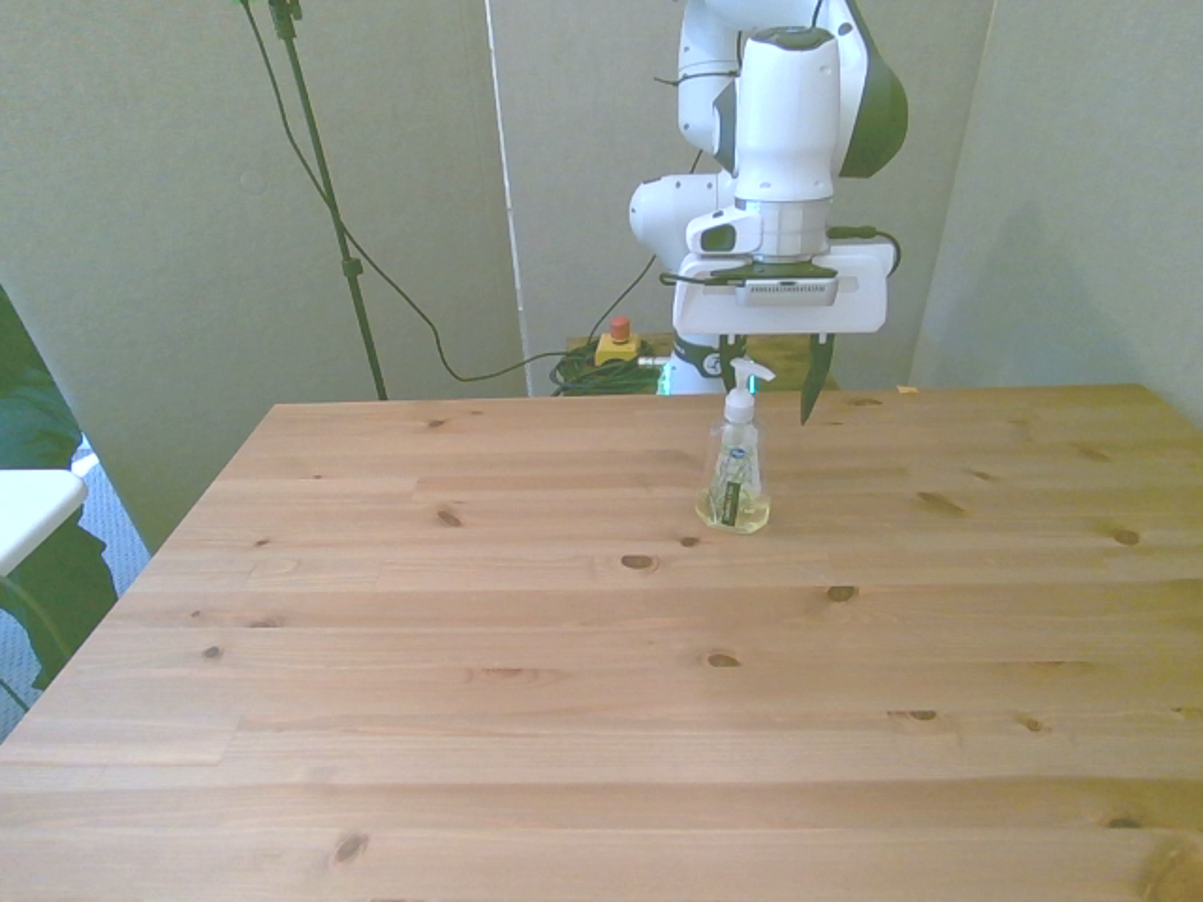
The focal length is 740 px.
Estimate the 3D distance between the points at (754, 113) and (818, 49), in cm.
6.5
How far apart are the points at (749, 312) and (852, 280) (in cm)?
9.6
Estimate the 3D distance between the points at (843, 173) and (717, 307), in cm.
18.2
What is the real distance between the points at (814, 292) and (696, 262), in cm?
11.3
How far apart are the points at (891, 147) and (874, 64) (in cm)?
8.0
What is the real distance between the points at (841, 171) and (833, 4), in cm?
17.9
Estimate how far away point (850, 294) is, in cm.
67.6
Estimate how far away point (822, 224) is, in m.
0.639
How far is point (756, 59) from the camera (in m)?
0.594
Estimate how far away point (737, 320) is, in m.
0.698
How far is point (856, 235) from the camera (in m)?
0.664
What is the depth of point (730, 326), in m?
0.701
